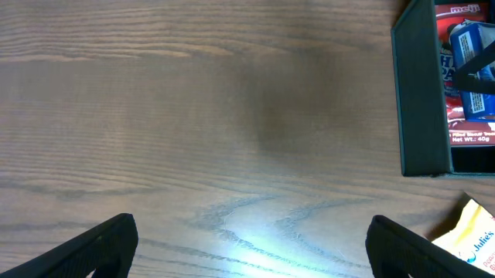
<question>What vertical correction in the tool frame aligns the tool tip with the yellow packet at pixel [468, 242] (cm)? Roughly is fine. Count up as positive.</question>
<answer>-13</answer>
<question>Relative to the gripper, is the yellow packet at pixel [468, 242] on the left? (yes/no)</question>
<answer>no</answer>
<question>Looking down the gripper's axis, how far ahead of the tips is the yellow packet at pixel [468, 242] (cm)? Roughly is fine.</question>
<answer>11</answer>
